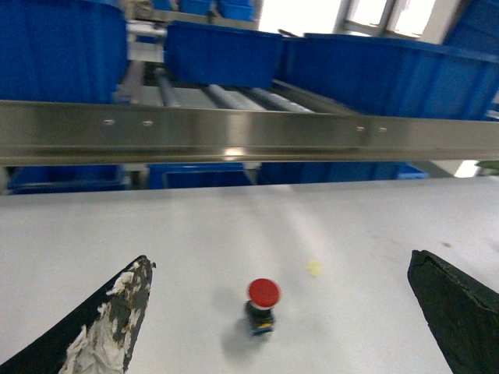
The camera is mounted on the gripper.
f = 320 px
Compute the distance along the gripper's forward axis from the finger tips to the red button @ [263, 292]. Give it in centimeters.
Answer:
Roughly 17.7 centimeters.
